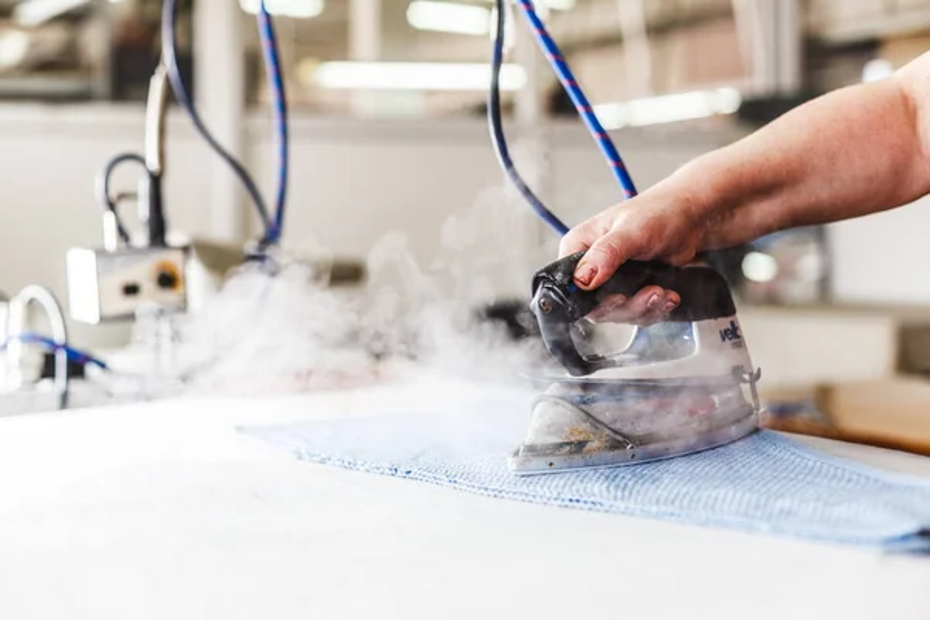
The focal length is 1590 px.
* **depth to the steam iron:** 5 feet
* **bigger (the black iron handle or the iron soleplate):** The iron soleplate
